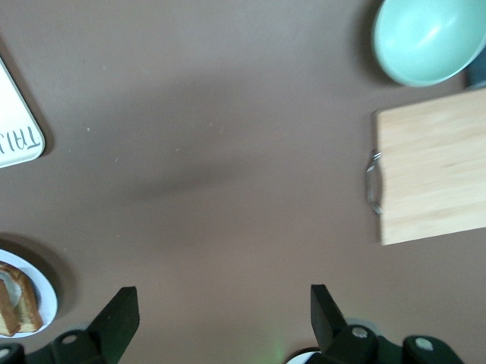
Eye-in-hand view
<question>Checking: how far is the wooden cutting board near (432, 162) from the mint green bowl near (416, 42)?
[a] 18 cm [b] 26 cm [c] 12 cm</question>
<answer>[a]</answer>
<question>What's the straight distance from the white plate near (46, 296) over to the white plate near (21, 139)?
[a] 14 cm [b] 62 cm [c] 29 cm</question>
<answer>[c]</answer>
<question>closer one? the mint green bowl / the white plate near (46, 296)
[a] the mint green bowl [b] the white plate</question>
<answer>[a]</answer>
